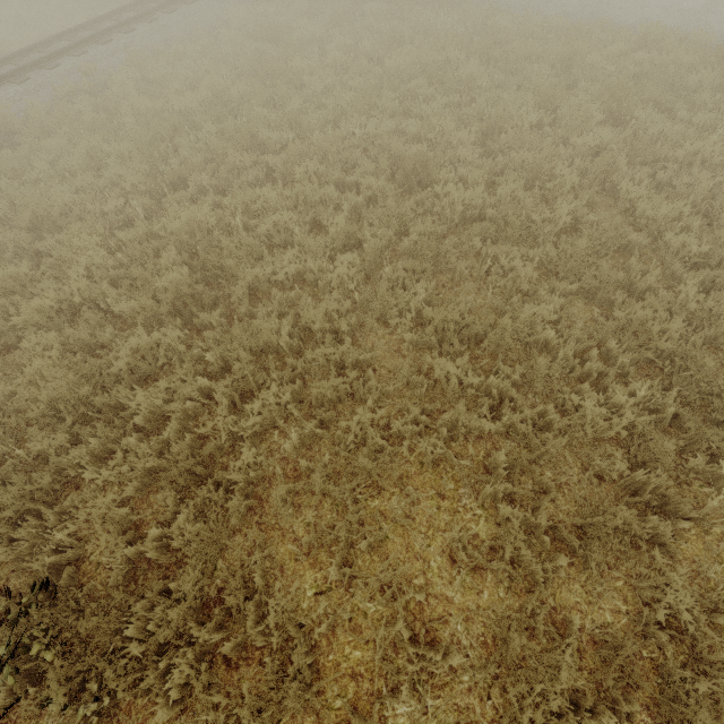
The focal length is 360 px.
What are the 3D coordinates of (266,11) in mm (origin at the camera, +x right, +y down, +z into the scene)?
(-3160, -11576, 11969)

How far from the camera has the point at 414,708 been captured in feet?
9.62

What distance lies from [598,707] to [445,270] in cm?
491

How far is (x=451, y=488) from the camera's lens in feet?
11.8

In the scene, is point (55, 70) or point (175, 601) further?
point (55, 70)

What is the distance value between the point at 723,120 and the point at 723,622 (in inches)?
316

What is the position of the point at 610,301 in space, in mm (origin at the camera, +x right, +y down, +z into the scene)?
(3323, -810, 4844)

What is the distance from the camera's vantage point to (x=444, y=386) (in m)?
4.31

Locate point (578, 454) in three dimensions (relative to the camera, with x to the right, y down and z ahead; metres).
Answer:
(2.32, 0.99, 3.88)

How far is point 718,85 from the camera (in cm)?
718

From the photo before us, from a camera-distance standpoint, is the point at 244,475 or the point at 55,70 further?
the point at 55,70

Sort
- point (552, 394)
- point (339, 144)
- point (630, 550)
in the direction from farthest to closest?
point (339, 144) > point (552, 394) > point (630, 550)

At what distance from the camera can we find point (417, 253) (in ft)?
18.7

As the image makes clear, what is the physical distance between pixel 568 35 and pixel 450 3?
6.39 metres

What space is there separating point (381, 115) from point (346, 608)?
29.3 feet

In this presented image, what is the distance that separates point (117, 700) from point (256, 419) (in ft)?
8.62

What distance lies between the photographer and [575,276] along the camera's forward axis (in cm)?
506

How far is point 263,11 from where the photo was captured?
1273 cm

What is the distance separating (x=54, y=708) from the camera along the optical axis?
291 cm

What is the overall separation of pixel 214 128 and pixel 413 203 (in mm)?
5318

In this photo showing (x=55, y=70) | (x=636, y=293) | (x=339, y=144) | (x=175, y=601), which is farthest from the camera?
(x=55, y=70)

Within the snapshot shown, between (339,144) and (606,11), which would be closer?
(339,144)

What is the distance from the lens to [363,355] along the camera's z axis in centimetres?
454
